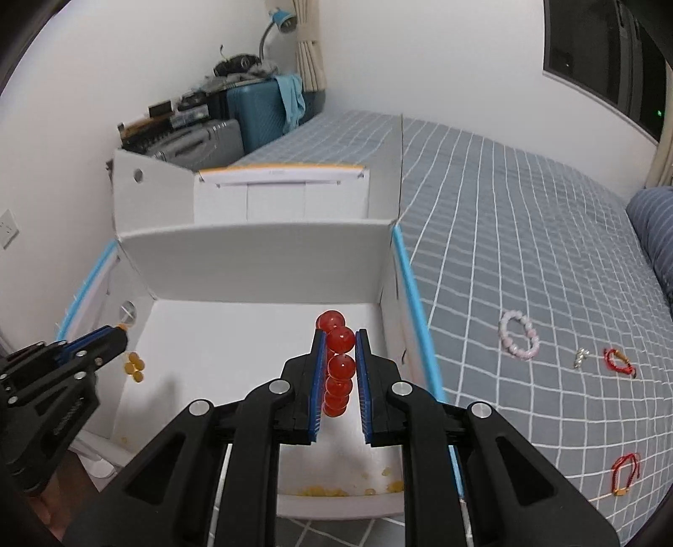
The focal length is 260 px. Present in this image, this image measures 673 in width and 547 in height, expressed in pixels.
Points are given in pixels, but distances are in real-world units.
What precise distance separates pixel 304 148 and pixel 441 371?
78.5cm

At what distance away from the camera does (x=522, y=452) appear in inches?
1.62

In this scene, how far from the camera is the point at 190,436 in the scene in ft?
0.16

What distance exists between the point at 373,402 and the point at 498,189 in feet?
2.49

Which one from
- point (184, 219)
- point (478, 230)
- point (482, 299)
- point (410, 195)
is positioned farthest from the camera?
point (410, 195)

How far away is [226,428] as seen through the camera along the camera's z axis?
2.33 inches

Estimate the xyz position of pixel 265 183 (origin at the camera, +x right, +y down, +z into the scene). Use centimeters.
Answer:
(-14.3, -16.8, 44.2)

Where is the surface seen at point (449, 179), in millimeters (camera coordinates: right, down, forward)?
(293, -260, 640)

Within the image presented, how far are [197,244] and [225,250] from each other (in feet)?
0.11

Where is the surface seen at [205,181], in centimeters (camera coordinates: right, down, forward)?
(-26.7, -18.0, 43.2)

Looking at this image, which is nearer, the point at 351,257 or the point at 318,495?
the point at 318,495

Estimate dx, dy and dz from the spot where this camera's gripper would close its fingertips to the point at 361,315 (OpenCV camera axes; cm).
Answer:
(2.1, 1.3, 17.9)

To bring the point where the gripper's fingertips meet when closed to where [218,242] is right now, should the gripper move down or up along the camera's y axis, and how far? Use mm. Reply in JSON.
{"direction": "up", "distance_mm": 69}

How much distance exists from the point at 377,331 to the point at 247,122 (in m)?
0.86

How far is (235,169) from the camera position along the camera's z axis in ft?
1.43

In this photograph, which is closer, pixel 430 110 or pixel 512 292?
pixel 512 292

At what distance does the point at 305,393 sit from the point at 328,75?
51.77 inches

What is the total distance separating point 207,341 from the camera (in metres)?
0.27

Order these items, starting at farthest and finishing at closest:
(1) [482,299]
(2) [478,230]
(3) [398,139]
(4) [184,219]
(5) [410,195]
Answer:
(5) [410,195], (2) [478,230], (4) [184,219], (1) [482,299], (3) [398,139]

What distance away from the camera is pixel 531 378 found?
0.756ft

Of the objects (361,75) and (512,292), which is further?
(361,75)

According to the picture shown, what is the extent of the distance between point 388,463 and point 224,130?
3.010ft

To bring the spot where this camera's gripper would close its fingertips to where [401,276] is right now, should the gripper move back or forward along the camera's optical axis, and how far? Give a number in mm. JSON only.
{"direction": "forward", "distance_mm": 76}

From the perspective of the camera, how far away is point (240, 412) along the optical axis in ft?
0.20

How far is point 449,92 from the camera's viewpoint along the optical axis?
2.640ft

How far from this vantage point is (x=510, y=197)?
0.59 m

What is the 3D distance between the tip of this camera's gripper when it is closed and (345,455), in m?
0.14
